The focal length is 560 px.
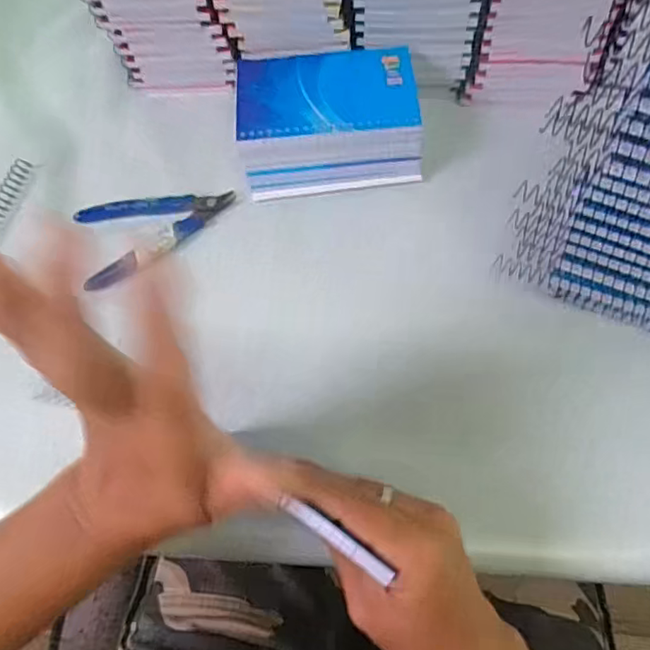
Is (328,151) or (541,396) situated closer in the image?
(541,396)

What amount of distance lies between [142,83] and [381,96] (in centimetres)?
21.5

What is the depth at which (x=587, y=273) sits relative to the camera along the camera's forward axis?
0.341m

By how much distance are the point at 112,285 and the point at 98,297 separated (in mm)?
13

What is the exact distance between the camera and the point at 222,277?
401mm

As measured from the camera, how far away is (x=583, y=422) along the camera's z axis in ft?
1.142

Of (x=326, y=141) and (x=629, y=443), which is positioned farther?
(x=326, y=141)

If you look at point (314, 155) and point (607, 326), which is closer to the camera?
point (607, 326)

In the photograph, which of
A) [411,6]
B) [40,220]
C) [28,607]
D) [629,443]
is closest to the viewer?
[28,607]

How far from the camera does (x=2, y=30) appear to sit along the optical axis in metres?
0.528

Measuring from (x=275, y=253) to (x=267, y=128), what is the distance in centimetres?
8.9

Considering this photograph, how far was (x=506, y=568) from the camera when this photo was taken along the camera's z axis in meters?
0.315

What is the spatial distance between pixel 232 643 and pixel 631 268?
0.376 meters

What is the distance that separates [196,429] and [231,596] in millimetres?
300

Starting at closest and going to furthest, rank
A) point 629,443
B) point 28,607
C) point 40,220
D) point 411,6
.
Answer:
point 28,607 < point 629,443 < point 411,6 < point 40,220

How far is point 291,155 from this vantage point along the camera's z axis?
1.327 ft

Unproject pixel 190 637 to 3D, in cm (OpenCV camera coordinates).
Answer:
(-10.0, 23.3, 41.6)

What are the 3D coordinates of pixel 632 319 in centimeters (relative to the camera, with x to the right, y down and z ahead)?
(19.6, -0.3, 35.5)

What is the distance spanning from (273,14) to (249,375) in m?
0.281

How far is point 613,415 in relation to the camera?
348mm

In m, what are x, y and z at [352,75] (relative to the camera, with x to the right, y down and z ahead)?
(0.020, -0.183, 0.409)

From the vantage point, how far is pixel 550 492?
1.095 ft

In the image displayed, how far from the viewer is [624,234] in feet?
1.022
